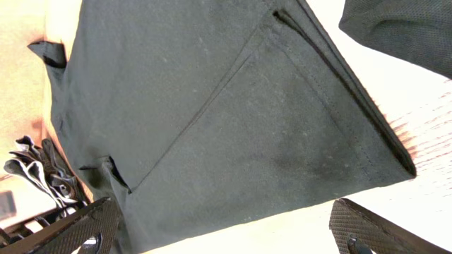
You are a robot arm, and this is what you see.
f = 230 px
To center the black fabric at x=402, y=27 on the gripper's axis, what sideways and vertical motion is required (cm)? right 8.8, up 6.9
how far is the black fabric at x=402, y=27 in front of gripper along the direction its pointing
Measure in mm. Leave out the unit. 51
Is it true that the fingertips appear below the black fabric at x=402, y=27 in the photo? yes
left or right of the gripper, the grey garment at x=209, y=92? left
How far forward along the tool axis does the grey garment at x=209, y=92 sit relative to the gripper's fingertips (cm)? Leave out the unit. 14.3
